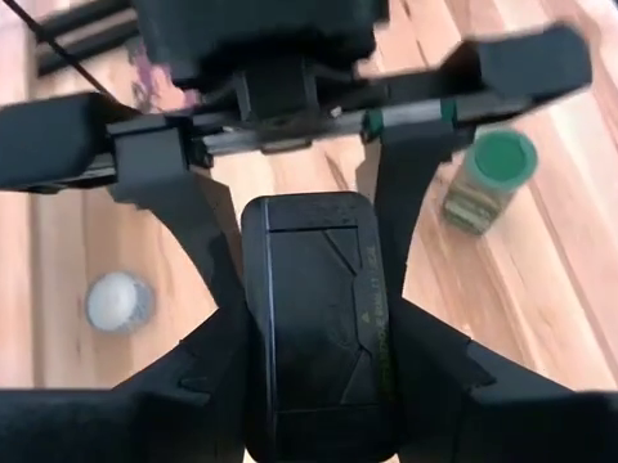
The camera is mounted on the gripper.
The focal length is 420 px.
Input: Measured from the camera, is the spot at 201,189 farther than the black tin at 313,320?
Output: Yes
Input: Looking at this photo, what's the depth of the spot at 269,421? Round it.
Output: About 3 inches
Input: The spot at 569,194 is how far from the camera? Round it.
Output: About 15 inches
Input: Give the depth of the spot at 331,225 relative to the camera. Round it.
Output: About 4 inches
Input: which is deeper the spot at 83,223 or the spot at 265,328
Output: The spot at 83,223
Input: What's the camera's distance to the spot at 140,359? Round it.
Output: About 15 inches
